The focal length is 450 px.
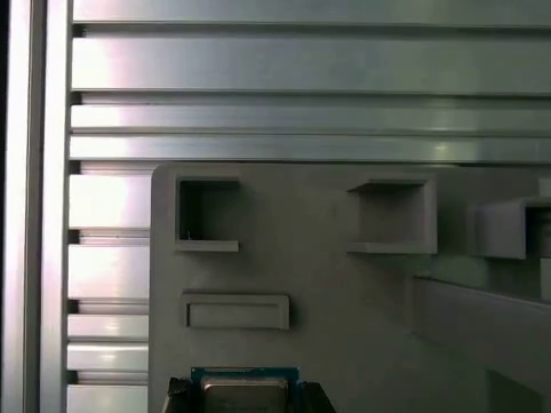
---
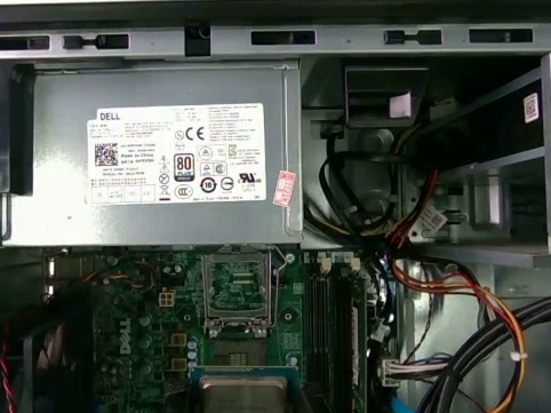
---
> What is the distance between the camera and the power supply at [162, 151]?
198 mm.
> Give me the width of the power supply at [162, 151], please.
78 mm.
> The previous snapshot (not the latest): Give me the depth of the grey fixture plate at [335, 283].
250 mm.
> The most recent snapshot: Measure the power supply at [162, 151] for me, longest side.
116 mm.
